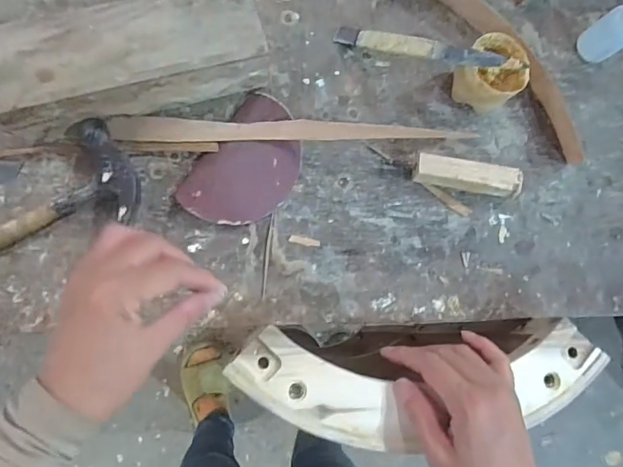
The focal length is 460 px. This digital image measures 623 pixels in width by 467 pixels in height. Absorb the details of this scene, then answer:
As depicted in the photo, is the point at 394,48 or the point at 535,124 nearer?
the point at 394,48

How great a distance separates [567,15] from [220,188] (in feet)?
1.25

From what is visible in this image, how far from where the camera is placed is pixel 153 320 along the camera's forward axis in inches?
11.23

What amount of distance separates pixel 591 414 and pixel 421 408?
4.113ft

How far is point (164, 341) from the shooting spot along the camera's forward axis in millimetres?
286

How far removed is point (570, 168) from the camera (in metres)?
0.44

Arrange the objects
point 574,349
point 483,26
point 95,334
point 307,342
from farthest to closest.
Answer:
point 307,342 > point 483,26 > point 574,349 > point 95,334

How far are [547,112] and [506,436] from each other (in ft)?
0.99

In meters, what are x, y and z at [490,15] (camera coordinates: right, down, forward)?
(0.166, -0.202, 0.427)

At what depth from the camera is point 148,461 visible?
1.15m

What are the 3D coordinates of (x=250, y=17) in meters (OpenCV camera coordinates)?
(-0.046, -0.166, 0.355)

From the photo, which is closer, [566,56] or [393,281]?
[393,281]

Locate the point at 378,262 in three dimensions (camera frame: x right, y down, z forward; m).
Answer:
(0.060, 0.026, 0.411)

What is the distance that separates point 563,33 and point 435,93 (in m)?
0.15

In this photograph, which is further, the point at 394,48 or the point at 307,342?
the point at 307,342

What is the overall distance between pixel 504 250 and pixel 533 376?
11.3 cm

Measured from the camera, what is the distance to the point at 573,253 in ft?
1.42

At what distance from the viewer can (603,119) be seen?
1.482 ft

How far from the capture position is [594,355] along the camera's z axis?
376 millimetres

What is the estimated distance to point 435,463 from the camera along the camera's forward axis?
0.32m

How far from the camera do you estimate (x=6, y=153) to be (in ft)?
1.27

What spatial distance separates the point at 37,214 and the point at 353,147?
27.0 cm

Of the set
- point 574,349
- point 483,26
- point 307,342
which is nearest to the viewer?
point 574,349
